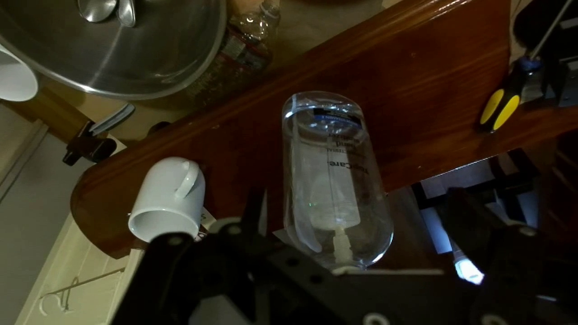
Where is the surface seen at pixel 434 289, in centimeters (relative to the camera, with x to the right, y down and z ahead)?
(3.8, 3.4, 8.9)

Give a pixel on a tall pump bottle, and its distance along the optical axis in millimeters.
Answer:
(334, 171), 291 millimeters

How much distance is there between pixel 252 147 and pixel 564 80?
0.350 metres

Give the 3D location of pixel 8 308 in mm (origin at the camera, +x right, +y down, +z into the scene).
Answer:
(-1142, 582, 1341)

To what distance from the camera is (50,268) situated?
74.9 cm

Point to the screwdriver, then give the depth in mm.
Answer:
(501, 108), 381 mm

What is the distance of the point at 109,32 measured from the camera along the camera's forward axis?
44.2cm

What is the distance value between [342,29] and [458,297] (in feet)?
1.522

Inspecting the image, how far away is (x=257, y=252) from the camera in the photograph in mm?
97

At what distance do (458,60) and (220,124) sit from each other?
0.930 ft

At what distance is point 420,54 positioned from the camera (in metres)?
0.356

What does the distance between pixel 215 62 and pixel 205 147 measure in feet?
0.404

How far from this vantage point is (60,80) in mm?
397

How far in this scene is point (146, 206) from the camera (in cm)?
38.5

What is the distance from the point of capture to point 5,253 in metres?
1.407

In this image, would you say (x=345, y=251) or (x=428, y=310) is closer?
(x=428, y=310)

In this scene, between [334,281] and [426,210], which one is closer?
[334,281]

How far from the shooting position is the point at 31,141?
1.723m

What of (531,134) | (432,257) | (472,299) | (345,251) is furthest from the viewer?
(432,257)
